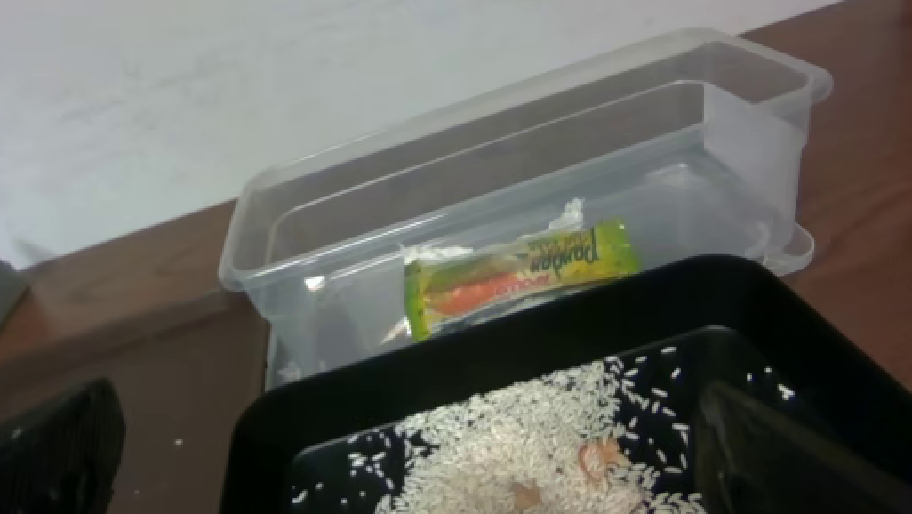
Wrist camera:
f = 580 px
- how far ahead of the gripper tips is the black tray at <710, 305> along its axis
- 18.4 cm ahead.
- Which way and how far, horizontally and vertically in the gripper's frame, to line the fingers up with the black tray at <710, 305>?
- Go 16.2 cm to the right and 9.4 cm down.
